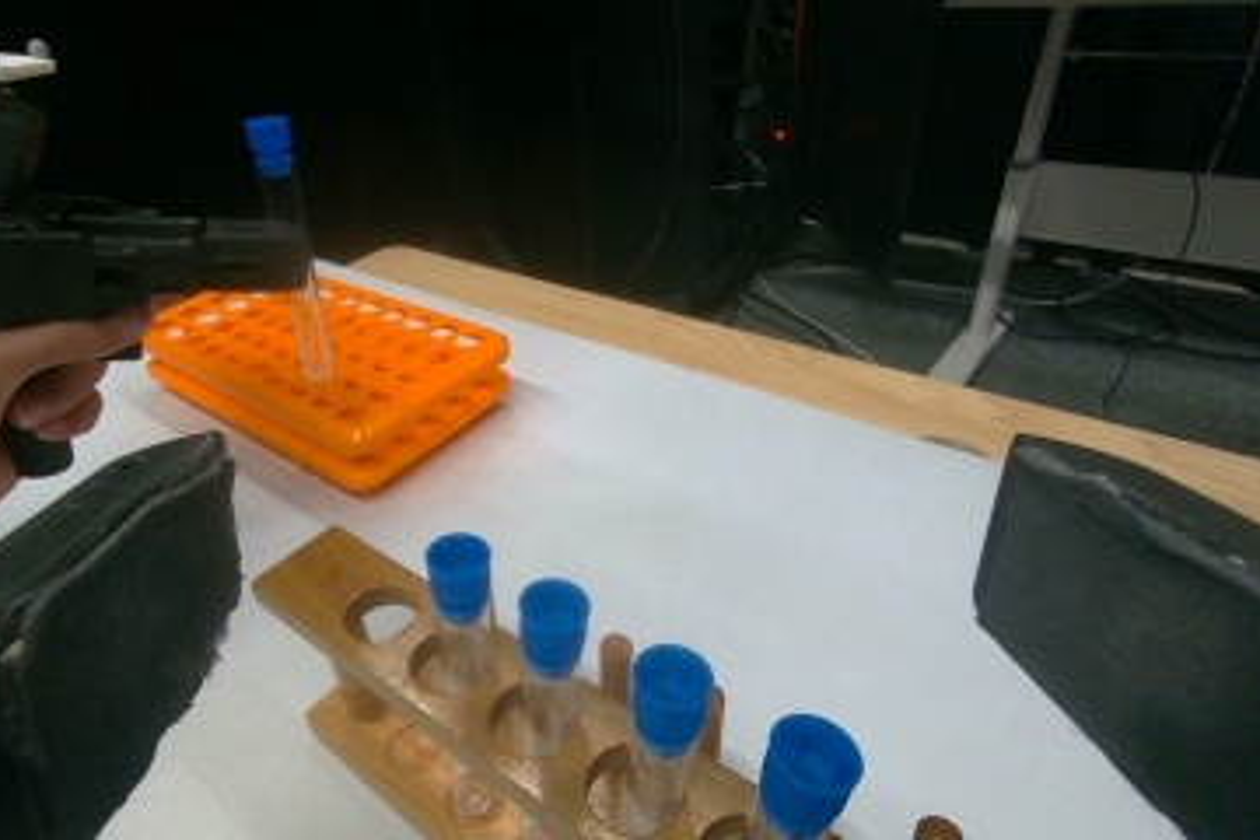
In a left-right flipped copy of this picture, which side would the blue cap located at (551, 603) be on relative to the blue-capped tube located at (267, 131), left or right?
left
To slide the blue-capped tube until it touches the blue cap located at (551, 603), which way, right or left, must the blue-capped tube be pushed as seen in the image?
right
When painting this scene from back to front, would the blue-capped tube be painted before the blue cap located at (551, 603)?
yes
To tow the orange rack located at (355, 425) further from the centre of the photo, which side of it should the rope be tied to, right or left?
left
